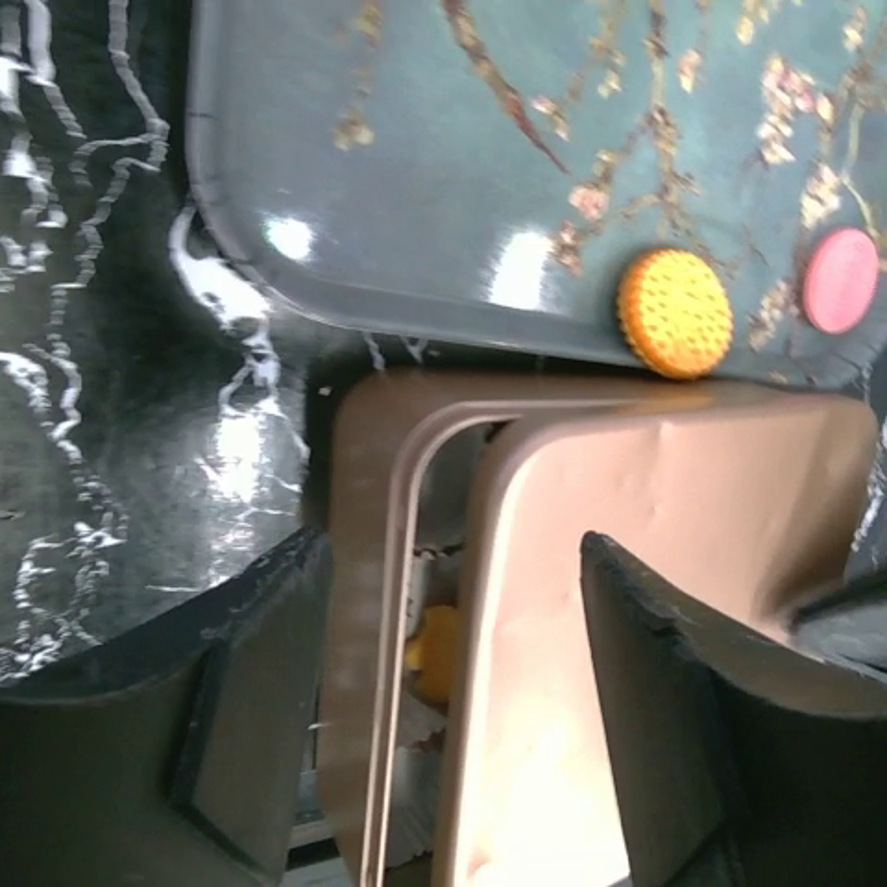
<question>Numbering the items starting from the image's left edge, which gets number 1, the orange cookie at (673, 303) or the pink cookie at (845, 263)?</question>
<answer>the orange cookie</answer>
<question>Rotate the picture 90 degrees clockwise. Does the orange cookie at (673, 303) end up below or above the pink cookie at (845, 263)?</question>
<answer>above</answer>
